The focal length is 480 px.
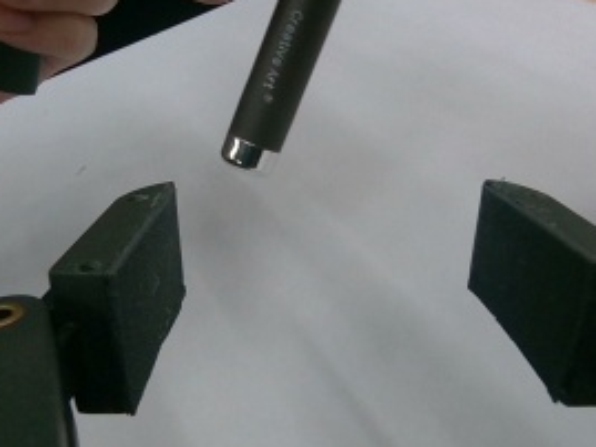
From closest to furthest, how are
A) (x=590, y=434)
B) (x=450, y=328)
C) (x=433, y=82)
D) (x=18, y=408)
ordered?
(x=18, y=408) → (x=590, y=434) → (x=450, y=328) → (x=433, y=82)

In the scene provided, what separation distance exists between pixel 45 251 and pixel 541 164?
26.7 cm

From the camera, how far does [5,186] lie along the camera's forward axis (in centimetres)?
31.1

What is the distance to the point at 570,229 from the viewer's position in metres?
0.084

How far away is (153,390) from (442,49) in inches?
11.44

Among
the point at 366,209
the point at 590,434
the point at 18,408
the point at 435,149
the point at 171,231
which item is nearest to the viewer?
the point at 18,408

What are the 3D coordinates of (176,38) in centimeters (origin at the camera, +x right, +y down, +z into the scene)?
(-11.1, -16.8, 43.5)

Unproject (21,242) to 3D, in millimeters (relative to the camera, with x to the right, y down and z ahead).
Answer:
(-158, 11, 270)

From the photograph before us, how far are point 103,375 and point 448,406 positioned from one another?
132mm

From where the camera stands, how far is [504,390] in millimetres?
170

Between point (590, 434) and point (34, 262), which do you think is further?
point (34, 262)

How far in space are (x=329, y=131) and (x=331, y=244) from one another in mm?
93

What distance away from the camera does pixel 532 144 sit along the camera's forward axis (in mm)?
255

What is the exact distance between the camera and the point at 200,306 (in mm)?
219

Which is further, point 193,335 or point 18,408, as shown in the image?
point 193,335

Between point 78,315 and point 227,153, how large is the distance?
3.18 inches

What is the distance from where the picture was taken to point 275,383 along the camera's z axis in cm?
18.6

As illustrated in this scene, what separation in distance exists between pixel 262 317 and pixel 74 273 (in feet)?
0.468

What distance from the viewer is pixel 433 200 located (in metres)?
0.239

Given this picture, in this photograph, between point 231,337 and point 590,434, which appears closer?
point 590,434

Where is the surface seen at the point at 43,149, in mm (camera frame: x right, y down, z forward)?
(-180, -52, 337)

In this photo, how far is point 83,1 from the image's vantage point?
0.159m

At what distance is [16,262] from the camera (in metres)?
0.260
